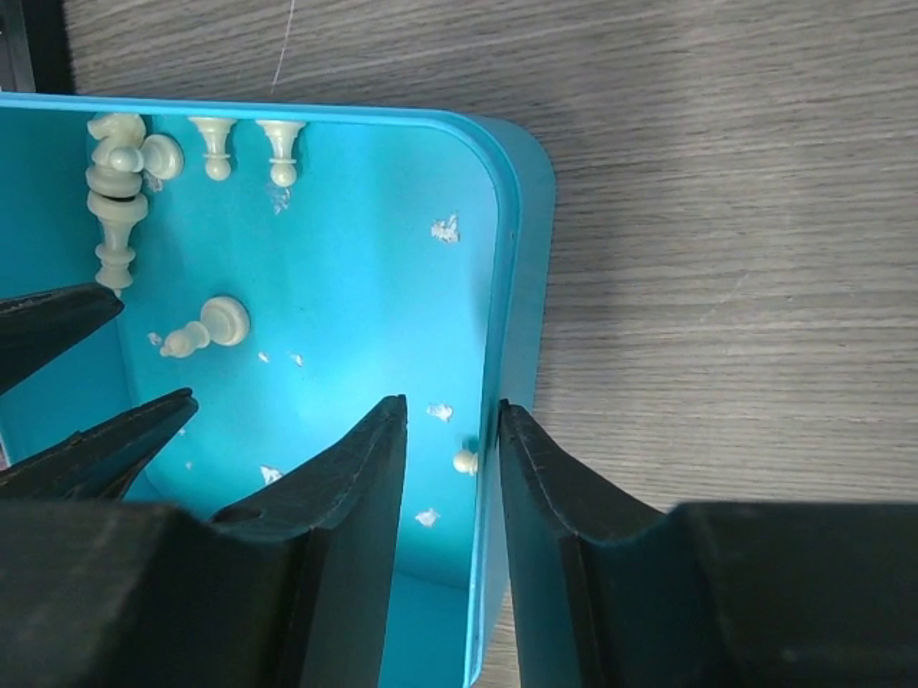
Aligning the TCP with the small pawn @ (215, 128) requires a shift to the left.
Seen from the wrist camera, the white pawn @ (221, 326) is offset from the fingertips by ninety-two millimetres to the left.
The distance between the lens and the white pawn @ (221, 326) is two hundred twenty millimetres.
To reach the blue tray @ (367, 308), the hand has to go left.
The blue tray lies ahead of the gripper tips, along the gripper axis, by sixty millimetres.
